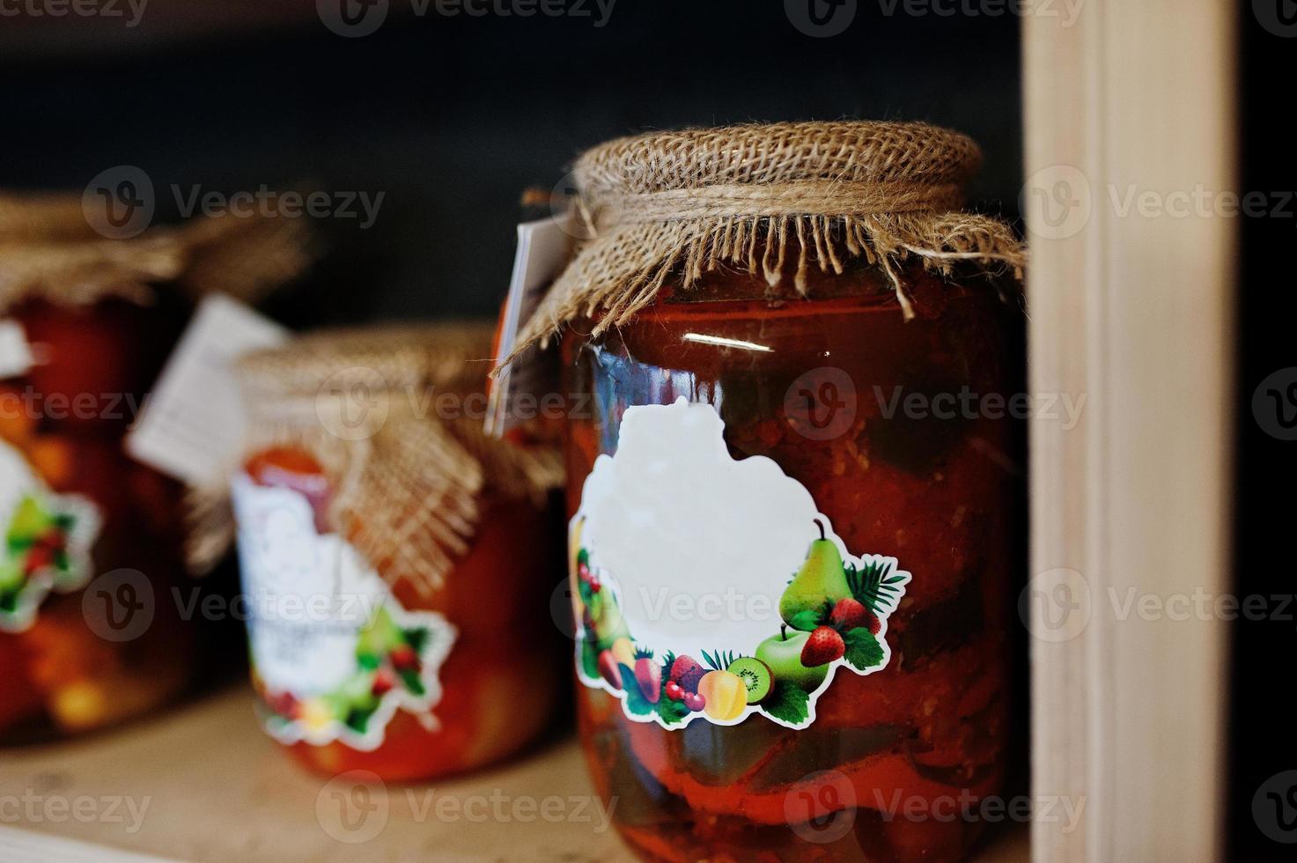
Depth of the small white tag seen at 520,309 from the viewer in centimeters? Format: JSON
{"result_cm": 36}
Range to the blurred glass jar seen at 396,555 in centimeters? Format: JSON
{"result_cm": 40}
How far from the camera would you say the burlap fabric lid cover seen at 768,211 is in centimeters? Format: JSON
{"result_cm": 32}
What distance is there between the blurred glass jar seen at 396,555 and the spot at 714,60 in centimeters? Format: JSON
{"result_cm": 19}
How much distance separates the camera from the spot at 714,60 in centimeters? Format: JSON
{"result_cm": 46}
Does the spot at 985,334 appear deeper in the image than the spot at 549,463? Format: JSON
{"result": false}
